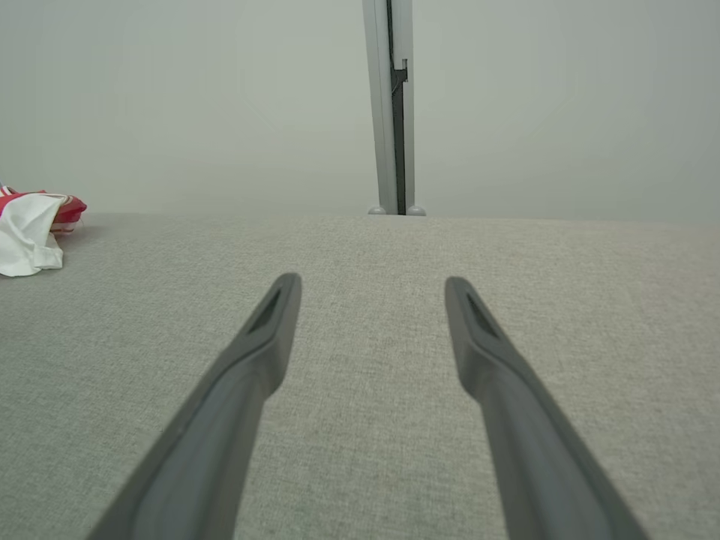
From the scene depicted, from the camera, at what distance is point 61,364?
25.4 cm

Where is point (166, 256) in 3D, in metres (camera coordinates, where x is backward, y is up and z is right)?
(-0.374, 0.014, -0.194)

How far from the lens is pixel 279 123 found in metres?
0.688

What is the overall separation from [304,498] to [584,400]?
15.0 centimetres

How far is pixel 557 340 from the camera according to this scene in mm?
225

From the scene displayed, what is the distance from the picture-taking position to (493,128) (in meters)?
0.607

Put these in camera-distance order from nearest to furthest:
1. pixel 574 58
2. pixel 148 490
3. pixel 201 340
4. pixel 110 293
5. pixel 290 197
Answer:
pixel 148 490 < pixel 201 340 < pixel 110 293 < pixel 574 58 < pixel 290 197

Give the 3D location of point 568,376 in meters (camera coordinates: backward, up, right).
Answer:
(-0.202, -0.060, 0.119)

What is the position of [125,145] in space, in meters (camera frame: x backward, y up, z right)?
(-0.792, 0.268, -0.500)

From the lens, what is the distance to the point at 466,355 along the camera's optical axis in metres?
0.084

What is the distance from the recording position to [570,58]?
527 mm

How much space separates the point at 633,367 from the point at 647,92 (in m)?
0.536

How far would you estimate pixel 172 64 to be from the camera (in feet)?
2.224

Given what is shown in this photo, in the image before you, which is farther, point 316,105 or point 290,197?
point 290,197

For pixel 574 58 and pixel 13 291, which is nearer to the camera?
pixel 13 291

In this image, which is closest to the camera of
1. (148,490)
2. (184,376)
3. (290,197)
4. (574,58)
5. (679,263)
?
(148,490)

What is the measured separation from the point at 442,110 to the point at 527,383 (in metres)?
0.626

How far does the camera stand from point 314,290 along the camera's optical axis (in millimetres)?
294

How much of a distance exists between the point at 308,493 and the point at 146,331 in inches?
7.07

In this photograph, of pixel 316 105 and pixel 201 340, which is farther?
pixel 316 105

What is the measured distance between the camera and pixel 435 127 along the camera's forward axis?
2.067ft

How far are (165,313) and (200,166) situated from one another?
1.896 feet

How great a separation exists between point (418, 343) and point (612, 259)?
0.643ft
